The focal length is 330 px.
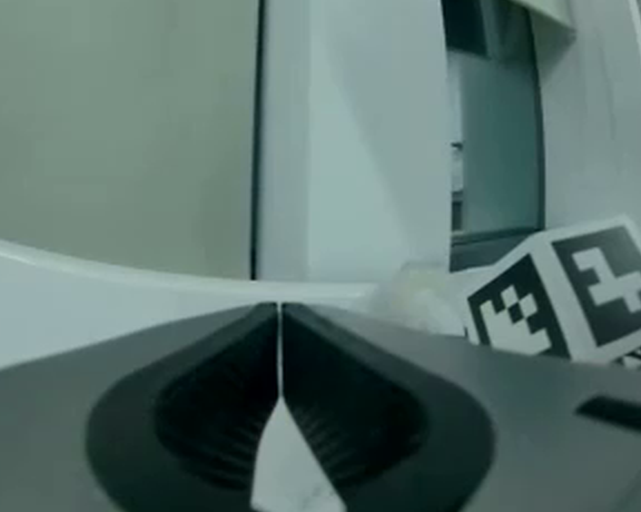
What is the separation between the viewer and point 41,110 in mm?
377

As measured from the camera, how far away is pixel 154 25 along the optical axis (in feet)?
1.257

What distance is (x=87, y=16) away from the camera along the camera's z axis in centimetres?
35.3

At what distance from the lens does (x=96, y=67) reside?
0.381 metres

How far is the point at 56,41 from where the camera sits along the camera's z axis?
13.86 inches

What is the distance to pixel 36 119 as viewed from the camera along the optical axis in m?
0.378

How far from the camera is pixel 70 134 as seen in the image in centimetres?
40.0

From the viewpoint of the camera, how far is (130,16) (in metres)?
0.370
